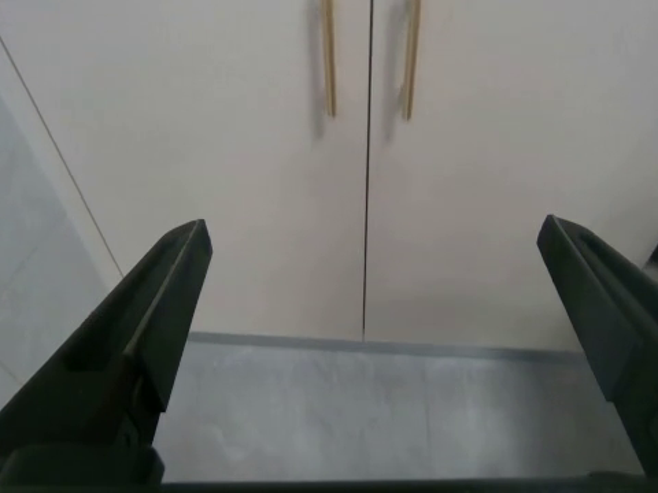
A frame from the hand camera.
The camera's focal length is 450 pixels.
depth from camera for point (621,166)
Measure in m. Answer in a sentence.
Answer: Point (621,166) lies at roughly 0.520 metres from the camera.
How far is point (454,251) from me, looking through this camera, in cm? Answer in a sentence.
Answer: From the lens, point (454,251) is about 63.4 centimetres away.
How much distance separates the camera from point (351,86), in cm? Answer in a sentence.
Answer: Point (351,86) has a depth from the camera of 47.9 centimetres.
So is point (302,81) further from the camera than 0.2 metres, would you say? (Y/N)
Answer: Y
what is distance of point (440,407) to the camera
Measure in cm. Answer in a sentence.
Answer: Point (440,407) sits 81.1 centimetres from the camera.
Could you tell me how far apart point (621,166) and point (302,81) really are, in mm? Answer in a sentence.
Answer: The real-world distance between point (621,166) and point (302,81) is approximately 388 millimetres.
